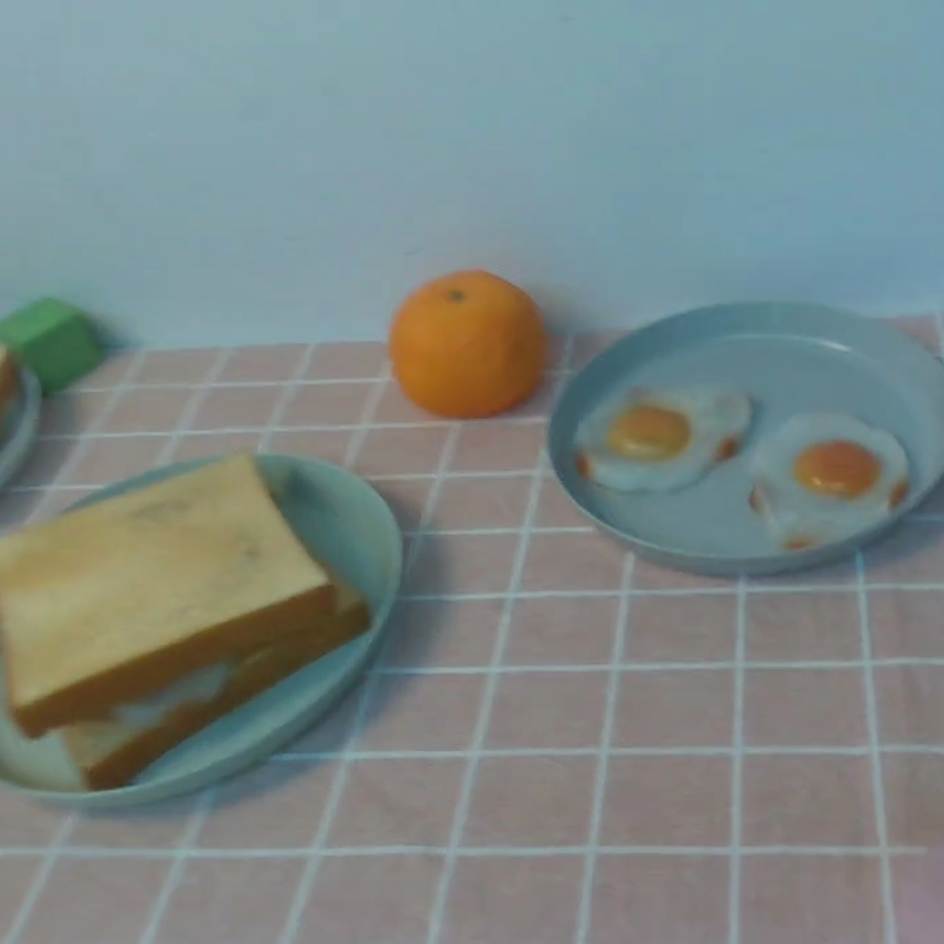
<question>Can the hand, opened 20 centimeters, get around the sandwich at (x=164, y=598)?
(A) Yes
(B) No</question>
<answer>(A)</answer>
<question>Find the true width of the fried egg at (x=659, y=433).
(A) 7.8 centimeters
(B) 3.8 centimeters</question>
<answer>(A)</answer>
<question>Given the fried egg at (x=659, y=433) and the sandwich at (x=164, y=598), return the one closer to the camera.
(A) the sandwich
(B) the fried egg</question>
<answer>(A)</answer>
